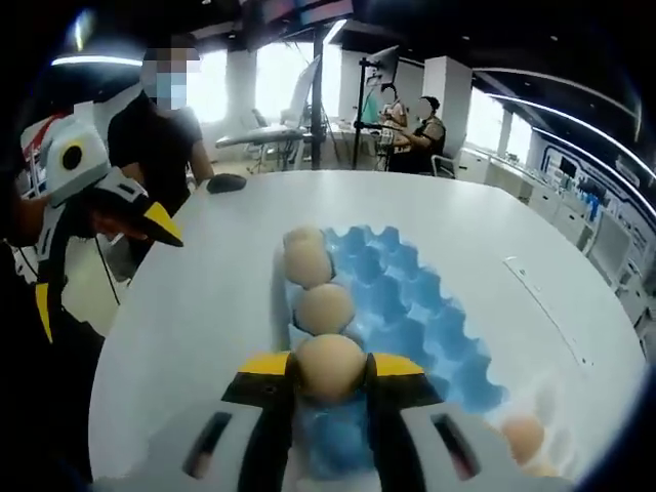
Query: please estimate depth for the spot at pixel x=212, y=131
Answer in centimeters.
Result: Approx. 335.9 centimeters
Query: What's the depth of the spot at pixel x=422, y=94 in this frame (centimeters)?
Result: Approx. 328.6 centimeters
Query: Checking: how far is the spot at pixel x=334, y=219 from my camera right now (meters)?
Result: Approx. 0.349 meters
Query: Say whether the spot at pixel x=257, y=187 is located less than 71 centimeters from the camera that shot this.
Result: Yes
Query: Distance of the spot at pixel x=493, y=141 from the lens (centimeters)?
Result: Approx. 384.5 centimeters
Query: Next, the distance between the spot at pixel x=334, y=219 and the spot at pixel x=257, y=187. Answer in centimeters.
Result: Approx. 23.5 centimeters
